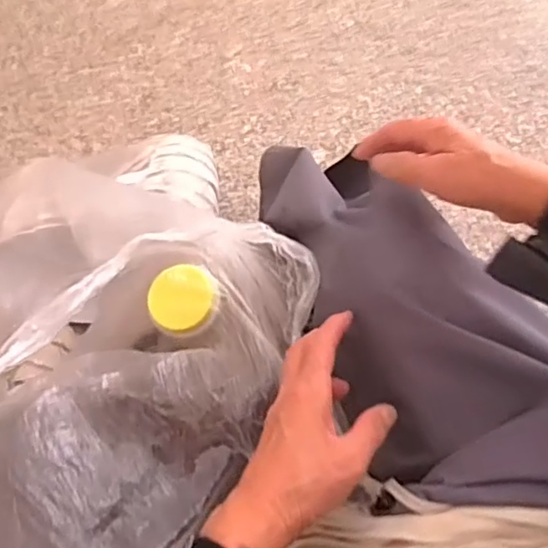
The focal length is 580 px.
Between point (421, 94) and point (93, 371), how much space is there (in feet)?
2.54

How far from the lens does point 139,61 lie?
1080mm

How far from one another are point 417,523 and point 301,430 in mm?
92

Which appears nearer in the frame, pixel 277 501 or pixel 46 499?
pixel 277 501

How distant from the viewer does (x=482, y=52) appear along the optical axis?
3.331 feet

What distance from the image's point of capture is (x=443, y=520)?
15.00 inches

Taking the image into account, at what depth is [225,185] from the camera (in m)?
0.99

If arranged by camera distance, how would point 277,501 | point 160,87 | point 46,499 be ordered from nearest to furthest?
point 277,501
point 46,499
point 160,87

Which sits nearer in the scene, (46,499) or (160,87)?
(46,499)

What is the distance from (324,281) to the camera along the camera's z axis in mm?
502

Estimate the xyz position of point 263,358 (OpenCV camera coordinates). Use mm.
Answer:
(-7, 64, 485)

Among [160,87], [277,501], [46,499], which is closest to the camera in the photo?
[277,501]

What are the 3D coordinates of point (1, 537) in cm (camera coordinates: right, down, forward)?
(-17.4, 16.4, 41.6)

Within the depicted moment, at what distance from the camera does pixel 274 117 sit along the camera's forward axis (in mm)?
1016

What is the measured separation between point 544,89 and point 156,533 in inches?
36.95

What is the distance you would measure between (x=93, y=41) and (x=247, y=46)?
30.6 cm

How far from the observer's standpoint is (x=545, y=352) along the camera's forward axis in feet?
1.38

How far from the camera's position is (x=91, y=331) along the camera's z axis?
0.58 metres

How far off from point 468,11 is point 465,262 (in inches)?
32.44

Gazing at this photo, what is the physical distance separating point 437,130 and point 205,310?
247 mm

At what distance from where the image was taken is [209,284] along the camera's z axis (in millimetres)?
521

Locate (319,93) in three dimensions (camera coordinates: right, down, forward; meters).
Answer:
(0.084, -0.337, 1.021)

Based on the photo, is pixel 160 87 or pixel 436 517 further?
pixel 160 87
